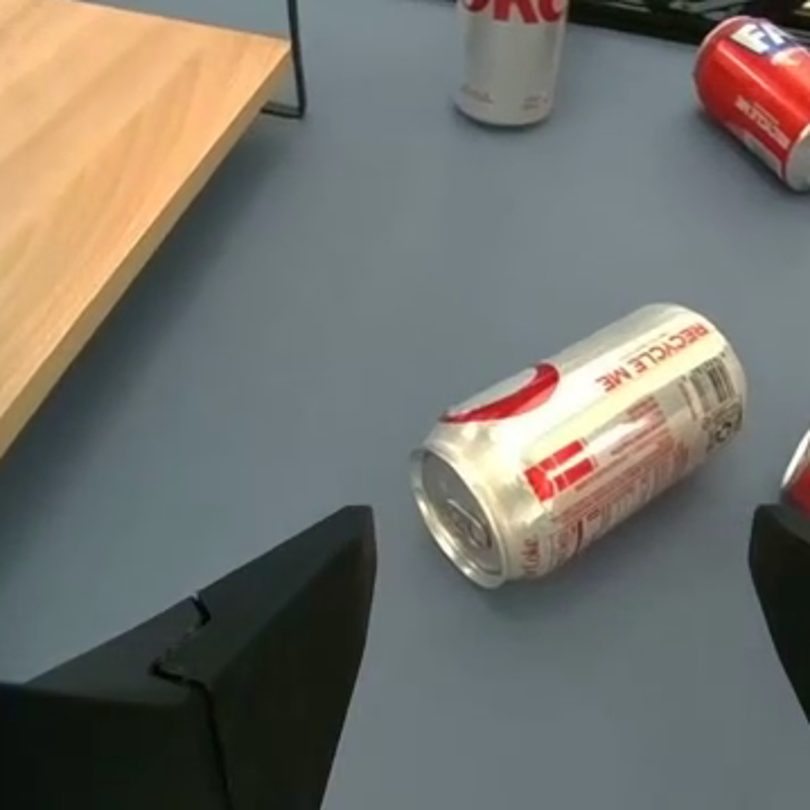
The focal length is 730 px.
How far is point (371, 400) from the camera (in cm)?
31.1
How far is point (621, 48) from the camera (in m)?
0.559
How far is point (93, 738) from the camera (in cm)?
4.4
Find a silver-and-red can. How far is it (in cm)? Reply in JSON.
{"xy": [592, 438], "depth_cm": 23.6}
